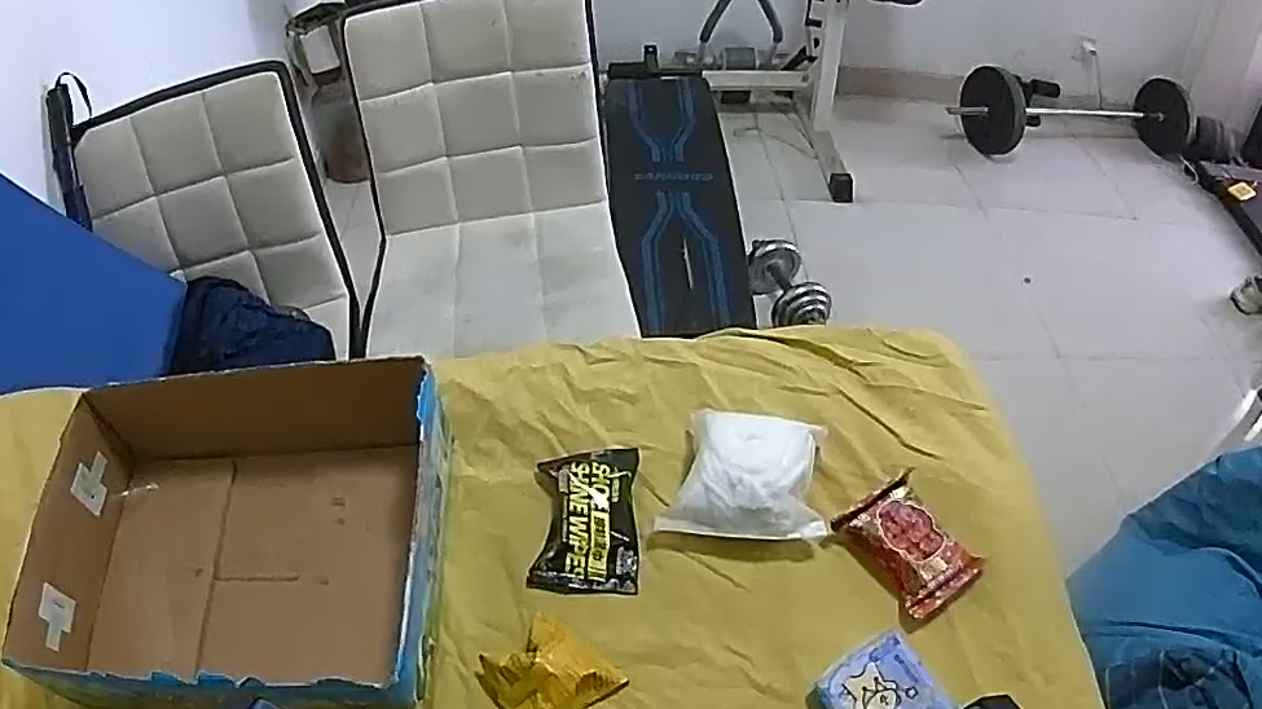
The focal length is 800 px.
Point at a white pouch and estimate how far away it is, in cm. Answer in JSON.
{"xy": [750, 475], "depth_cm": 57.6}
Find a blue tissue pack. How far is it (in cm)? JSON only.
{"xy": [885, 704], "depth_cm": 49.1}
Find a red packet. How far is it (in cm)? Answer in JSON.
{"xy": [911, 549], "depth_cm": 55.9}
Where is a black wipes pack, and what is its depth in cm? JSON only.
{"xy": [588, 520], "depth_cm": 60.6}
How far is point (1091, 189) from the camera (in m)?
2.011
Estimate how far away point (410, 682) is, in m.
0.467
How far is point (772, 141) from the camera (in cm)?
208.8
